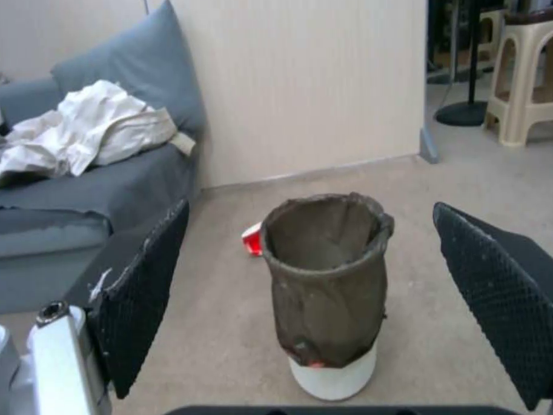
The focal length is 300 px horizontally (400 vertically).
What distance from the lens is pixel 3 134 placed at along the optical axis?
1515mm

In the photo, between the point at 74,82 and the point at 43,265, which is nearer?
the point at 43,265

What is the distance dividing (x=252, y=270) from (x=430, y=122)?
1.548m

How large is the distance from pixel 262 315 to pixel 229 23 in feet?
3.527

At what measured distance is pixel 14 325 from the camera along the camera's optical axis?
3.231 feet

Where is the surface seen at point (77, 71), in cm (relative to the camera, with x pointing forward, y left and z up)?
(141.1, 94.3, 48.4)

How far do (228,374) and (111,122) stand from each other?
833 millimetres

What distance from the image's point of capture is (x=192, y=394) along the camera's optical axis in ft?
2.166

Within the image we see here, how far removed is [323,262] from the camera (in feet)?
2.339

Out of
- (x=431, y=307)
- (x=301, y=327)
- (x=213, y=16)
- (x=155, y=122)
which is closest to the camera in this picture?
(x=301, y=327)

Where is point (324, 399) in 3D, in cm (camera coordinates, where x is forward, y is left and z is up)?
(59.8, -9.9, -29.2)

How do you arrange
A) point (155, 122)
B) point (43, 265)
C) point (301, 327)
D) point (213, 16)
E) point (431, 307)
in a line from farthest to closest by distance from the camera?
point (213, 16) > point (155, 122) > point (43, 265) > point (431, 307) > point (301, 327)

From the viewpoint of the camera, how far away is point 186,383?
2.247 feet

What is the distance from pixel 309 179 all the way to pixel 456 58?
2.148 metres

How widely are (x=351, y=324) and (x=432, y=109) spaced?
80.63 inches

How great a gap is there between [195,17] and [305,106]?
61.5cm

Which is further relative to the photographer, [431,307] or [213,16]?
[213,16]

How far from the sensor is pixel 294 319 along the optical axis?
1.738 ft

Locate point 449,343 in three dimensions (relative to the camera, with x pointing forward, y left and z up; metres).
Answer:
(0.653, -0.383, -0.227)

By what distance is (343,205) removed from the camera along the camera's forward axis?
2.186 ft

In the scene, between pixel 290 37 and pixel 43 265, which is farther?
pixel 290 37

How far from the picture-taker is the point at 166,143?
1.270 meters

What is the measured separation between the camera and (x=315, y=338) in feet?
1.709
